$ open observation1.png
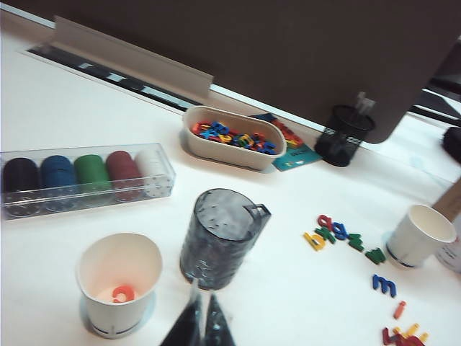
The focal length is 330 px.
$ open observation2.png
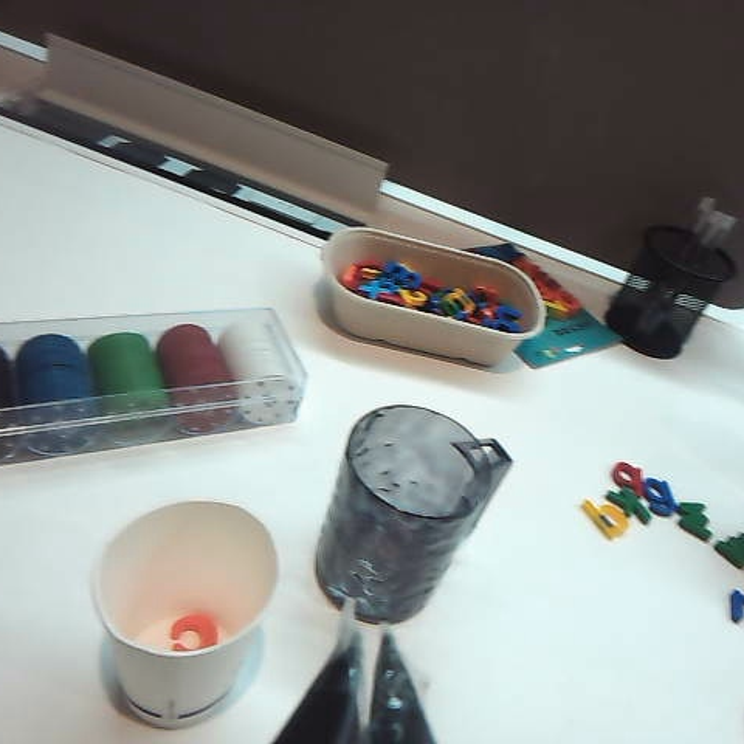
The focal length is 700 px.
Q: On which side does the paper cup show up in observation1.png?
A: Left
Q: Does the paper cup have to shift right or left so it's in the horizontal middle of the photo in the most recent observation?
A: Right
